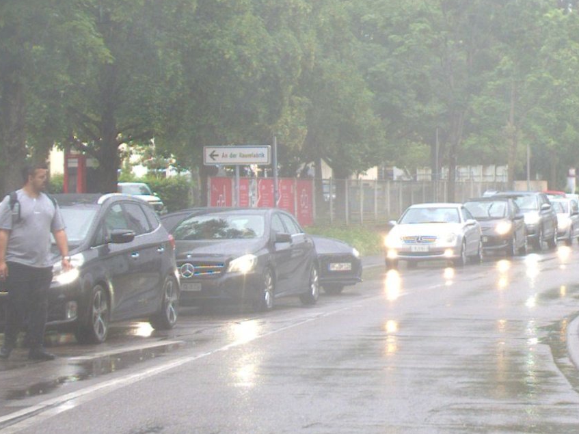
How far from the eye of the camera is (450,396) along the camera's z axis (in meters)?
17.8

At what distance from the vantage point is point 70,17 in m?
34.7

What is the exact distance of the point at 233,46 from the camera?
1965 inches

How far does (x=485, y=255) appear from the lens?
51.0 metres

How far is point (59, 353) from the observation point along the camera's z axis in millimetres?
21942

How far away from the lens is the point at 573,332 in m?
26.6

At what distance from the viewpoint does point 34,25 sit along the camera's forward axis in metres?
33.4
